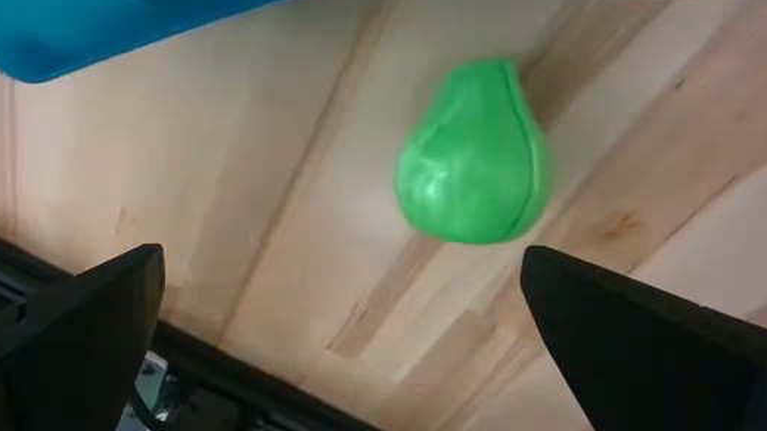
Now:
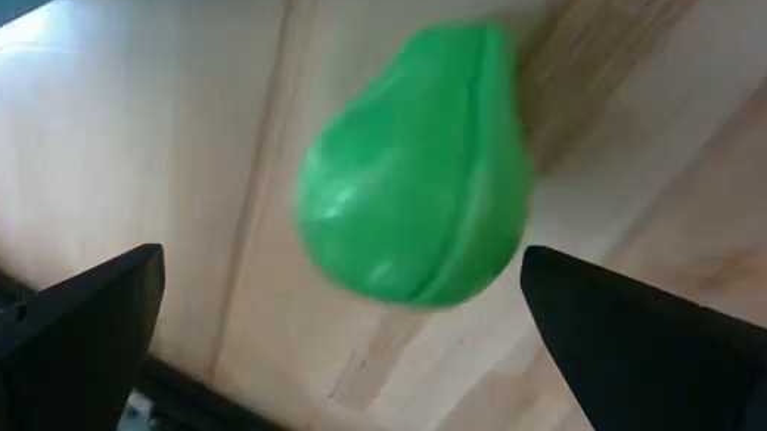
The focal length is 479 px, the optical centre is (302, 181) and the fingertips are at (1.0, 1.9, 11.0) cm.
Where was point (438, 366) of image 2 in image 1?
[425, 310]
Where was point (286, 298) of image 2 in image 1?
[307, 264]
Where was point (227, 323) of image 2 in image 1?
[248, 290]
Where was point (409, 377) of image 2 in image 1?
[399, 322]
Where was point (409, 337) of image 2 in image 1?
[407, 286]
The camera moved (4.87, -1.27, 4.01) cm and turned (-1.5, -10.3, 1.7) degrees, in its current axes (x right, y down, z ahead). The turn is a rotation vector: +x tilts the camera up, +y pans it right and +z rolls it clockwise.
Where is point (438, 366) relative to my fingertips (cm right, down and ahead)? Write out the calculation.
Same point in image 1: (425, 310)
Lens distortion: small
Without the rotation = (425, 310) rotated by (1.5, 10.3, -1.7) degrees = (525, 299)
Shift in x = 525 - 438 = 87 px
Pixels from centre = 525 - 302 = 223 px
Depth = (focal length · move right - pixels from centre · move ahead) / shift = (479 · 4.87 - 223 · 4.01) / 87 = (2332.73 - 894.23) / 87 = 1438.5 / 87 = 16.5 cm
Right of the camera = (x - centre x) · depth / focal length = (438 - 302) · 16.5 / 479 = 4.7 cm
Down from the camera = (y - centre y) · depth / focal length = (366 - 181) · 16.5 / 479 = 6.4 cm
From the fingertips = (right, down, depth) - fingertips = (4.7, 6.4, 16.5) - (1.0, 1.9, 11.0) = (3.7, 4.5, 5.5) cm
Would the fingertips close on that exact spot? no
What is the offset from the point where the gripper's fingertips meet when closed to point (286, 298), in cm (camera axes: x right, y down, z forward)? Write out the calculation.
Same point in image 1: (307, 264)
Lens distortion: small
Without the rotation = (307, 264) rotated by (1.5, 10.3, -1.7) degrees = (396, 251)
Shift in x = 396 - 286 = 110 px
Pixels from centre = 396 - 302 = 94 px
Depth = (focal length · move right - pixels from centre · move ahead) / shift = (479 · 4.87 - 94 · 4.01) / 110 = (2332.73 - 376.94) / 110 = 1955.79 / 110 = 17.8 cm
Right of the camera = (x - centre x) · depth / focal length = (286 - 302) · 17.8 / 479 = -0.6 cm
Down from the camera = (y - centre y) · depth / focal length = (298 - 181) · 17.8 / 479 = 4.3 cm
From the fingertips = (right, down, depth) - fingertips = (-0.6, 4.3, 17.8) - (1.0, 1.9, 11.0) = (-1.6, 2.4, 6.8) cm
Would the fingertips close on that exact spot? no
